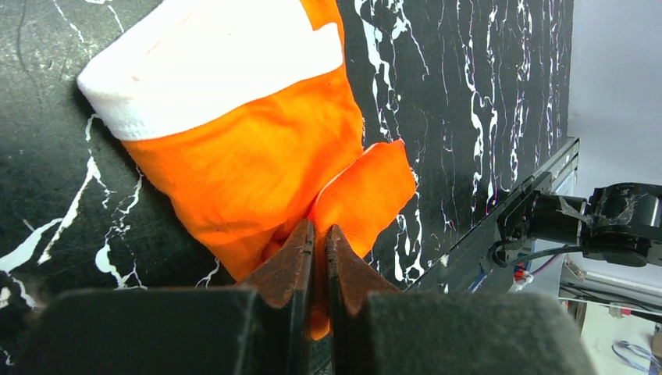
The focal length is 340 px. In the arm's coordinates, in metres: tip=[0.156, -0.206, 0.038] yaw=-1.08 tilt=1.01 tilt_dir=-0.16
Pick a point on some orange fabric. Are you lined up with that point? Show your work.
Orange fabric: pixel (242, 171)
Going straight down, the gripper lands at: (278, 219)
Gap right in the picture ~ -0.033 m
Gap up in the picture ~ 0.028 m
Picture right, in the arm's axes = (cos(yaw), sin(yaw)) = (cos(-1.08), sin(-1.08)) = (0.471, -0.882)
Picture up, in the arm's axes = (-sin(yaw), cos(yaw)) = (0.882, 0.471)
Move = gap right * picture right + gap up * picture up = -0.033 * (0.471, -0.882) + 0.028 * (0.882, 0.471) = (0.009, 0.042) m
Target = tip + move = (0.156, -0.206) + (0.009, 0.042) = (0.165, -0.164) m
Length of the move = sqrt(0.009**2 + 0.042**2) = 0.043 m
Lined up (within 0.02 m)? 0.043 >= 0.02, so no
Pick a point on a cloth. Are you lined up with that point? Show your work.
Cloth: pixel (217, 90)
Going straight down, the gripper lands at: (278, 219)
Gap right in the picture ~ -0.044 m
Gap up in the picture ~ 0.056 m
Picture right, in the arm's axes = (cos(yaw), sin(yaw)) = (cos(-1.08), sin(-1.08)) = (0.471, -0.882)
Picture up, in the arm's axes = (-sin(yaw), cos(yaw)) = (0.882, 0.471)
Move = gap right * picture right + gap up * picture up = -0.044 * (0.471, -0.882) + 0.056 * (0.882, 0.471) = (0.029, 0.065) m
Target = tip + move = (0.156, -0.206) + (0.029, 0.065) = (0.185, -0.141) m
Length of the move = sqrt(0.029**2 + 0.065**2) = 0.071 m
Lined up (within 0.02 m)? 0.071 >= 0.02, so no
